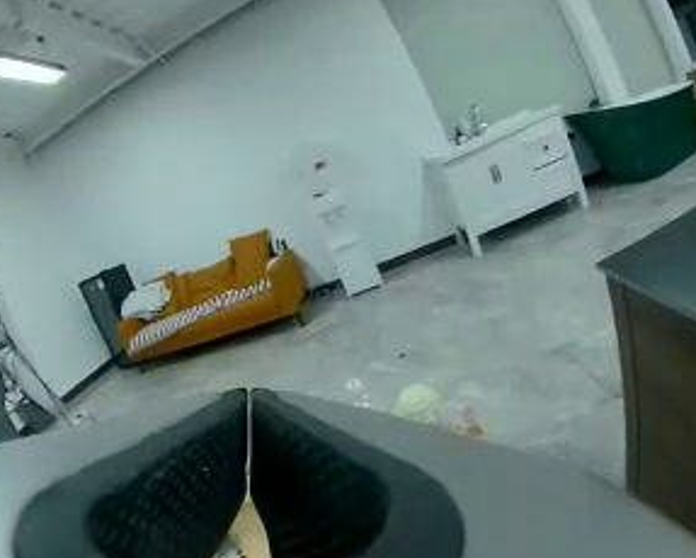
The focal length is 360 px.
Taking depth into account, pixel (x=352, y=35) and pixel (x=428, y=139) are 111 cm apart.
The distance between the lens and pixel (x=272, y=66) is 282 cm.
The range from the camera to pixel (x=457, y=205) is 274 cm.
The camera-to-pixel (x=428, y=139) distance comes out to 301 cm.
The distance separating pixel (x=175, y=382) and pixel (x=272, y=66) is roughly 283 cm.
